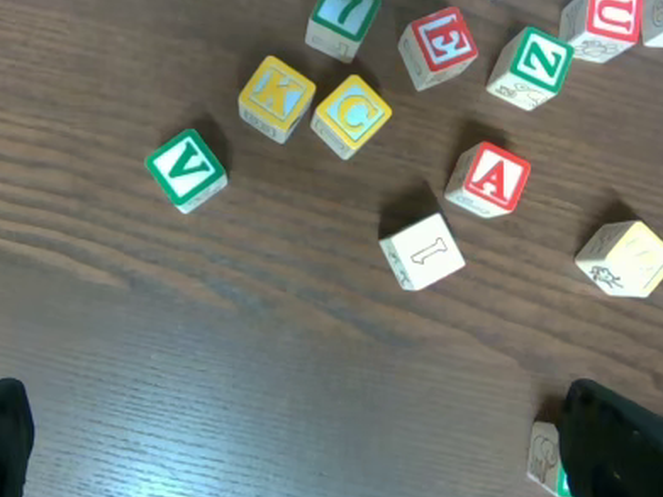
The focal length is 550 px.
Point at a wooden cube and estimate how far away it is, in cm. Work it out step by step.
Location: (628, 260)
Endpoints: (600, 285), (652, 233)
Apparent size = sqrt((652 - 600)**2 + (285 - 233)**2) = 74 px
Physical size ~ 3.9 cm
Depth = focal length * physical size / apparent size = 550 * 3.9 / 74 = 29.0 cm
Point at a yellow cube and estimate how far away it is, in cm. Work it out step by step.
Location: (351, 114)
Endpoints: (325, 142), (375, 91)
Apparent size = sqrt((375 - 325)**2 + (142 - 91)**2) = 71 px
Physical size ~ 3.7 cm
Depth = focal length * physical size / apparent size = 550 * 3.7 / 71 = 28.7 cm
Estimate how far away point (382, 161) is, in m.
0.313
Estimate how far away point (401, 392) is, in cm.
30.0
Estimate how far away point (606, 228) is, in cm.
30.8
